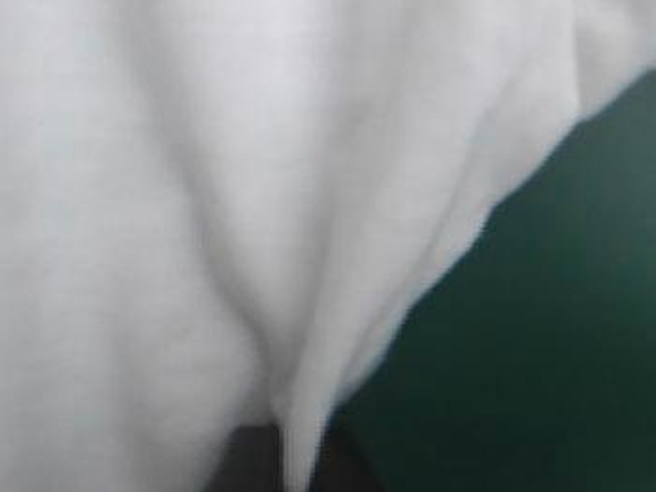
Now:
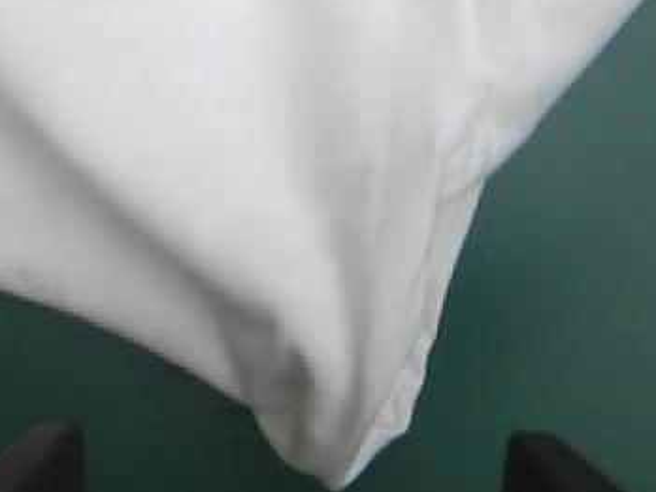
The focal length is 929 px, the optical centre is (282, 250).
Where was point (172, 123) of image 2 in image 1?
out of view
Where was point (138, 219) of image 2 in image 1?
out of view
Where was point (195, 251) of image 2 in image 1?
out of view
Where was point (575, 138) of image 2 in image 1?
out of view
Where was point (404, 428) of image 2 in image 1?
out of view
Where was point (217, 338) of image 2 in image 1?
out of view
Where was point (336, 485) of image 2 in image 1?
out of view
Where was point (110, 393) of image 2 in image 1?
out of view
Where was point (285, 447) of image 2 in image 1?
out of view
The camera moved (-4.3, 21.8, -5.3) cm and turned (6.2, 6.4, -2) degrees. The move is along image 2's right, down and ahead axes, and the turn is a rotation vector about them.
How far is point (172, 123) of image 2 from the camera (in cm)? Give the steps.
Same point in image 1: out of view, so can't triangulate
Estimated depth ≈ 19.0 cm
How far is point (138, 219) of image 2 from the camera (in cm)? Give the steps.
Same point in image 1: out of view, so can't triangulate
Estimated depth ≈ 19.1 cm
